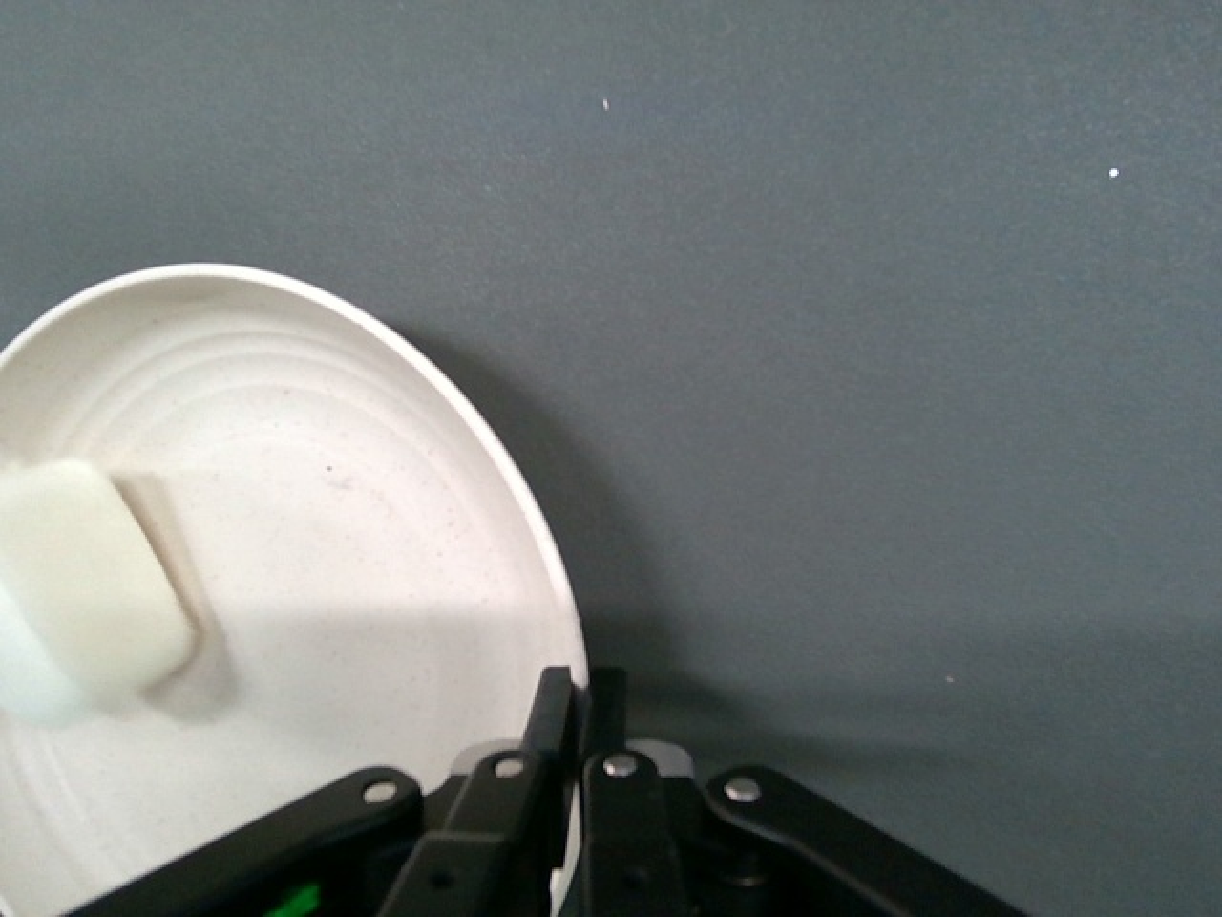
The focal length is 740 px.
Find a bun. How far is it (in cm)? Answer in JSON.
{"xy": [86, 614], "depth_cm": 17.0}
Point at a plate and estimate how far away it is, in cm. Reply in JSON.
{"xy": [325, 459], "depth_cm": 17.6}
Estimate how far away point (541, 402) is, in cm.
18.1
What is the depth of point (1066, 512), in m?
0.154
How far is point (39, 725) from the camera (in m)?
0.168
